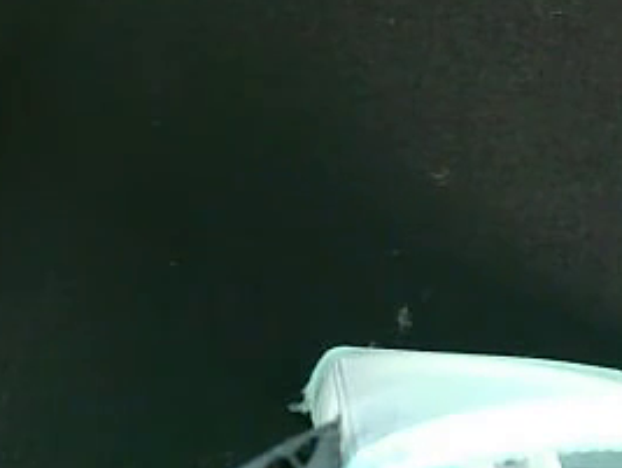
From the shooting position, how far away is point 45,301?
0.244m

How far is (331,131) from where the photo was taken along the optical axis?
9.84 inches

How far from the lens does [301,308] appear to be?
24.7 cm

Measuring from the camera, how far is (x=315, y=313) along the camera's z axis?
24.7 centimetres

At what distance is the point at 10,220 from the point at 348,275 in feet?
0.250

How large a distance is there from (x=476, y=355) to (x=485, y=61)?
0.070 meters

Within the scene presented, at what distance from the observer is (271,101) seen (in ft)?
0.821

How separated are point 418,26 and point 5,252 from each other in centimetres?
10.7

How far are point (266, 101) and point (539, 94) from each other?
65mm

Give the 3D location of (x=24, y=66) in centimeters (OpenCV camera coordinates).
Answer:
(-6.4, -3.7, 24.9)

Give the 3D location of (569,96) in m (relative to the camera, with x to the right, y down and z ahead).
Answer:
(0.062, -0.033, 0.252)

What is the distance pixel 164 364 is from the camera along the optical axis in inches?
9.61

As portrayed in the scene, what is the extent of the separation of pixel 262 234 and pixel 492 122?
6.1cm

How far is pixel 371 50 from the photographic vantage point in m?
0.251

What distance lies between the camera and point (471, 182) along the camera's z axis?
0.821 ft

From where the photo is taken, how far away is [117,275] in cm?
24.5

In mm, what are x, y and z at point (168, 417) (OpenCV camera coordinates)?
(-32, 42, 243)

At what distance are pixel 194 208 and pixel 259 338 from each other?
3.3 cm
